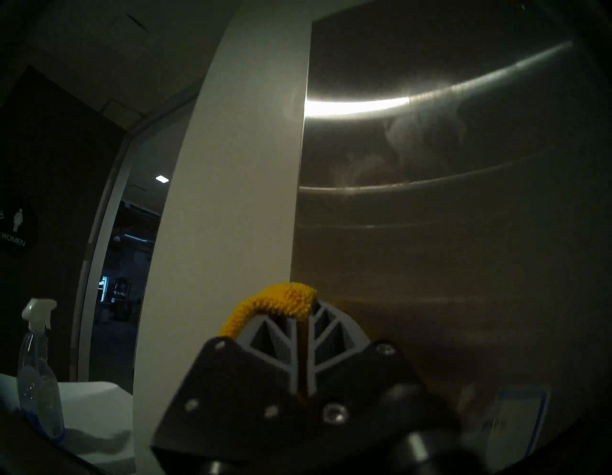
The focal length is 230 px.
> Tell me the distance from the camera to the spot at (488, 330). Answer in cm.
10.5
> As seen in the photo, which lies farther from the camera: the spot at (387, 373) or the spot at (301, 59)?
spot at (301, 59)
> How far does the camera sit from the spot at (169, 171)? Answer in cm.
262.2
> How far does the spot at (365, 195) lie from the point of view of this shot? Answer in cm.
16.0
